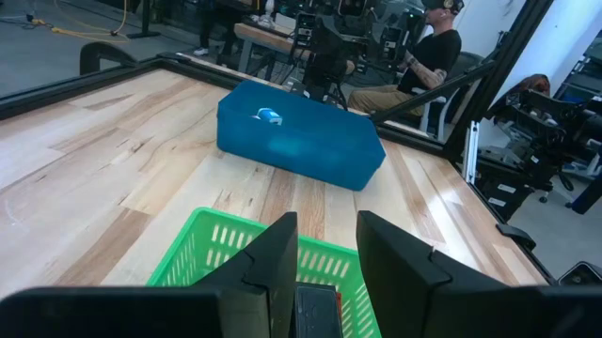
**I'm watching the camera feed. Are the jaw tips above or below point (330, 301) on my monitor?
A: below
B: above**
B

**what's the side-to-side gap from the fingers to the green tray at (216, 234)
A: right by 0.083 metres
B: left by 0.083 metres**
B

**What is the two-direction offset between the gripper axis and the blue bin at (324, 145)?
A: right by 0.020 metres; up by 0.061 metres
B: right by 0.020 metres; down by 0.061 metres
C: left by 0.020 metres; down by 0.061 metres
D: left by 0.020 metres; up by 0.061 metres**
B

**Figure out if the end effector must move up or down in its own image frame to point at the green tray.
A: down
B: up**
A

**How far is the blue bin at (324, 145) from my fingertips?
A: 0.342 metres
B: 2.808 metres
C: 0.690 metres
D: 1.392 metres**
A

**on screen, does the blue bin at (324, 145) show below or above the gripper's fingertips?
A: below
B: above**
B

